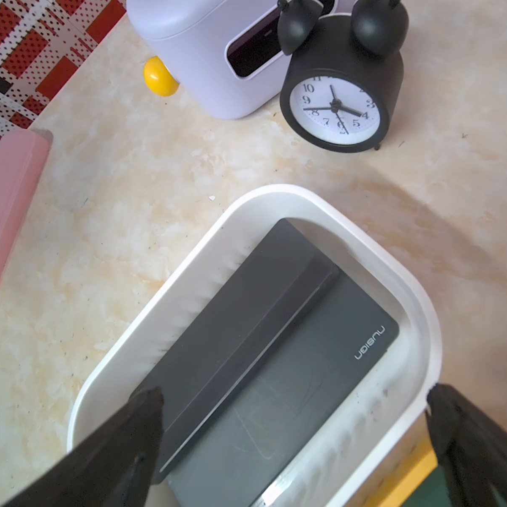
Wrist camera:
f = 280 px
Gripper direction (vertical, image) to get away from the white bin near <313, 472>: up.
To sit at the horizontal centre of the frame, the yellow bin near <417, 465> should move left.
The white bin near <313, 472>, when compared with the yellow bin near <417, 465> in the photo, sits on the left.
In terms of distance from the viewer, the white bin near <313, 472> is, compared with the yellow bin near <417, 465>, farther.
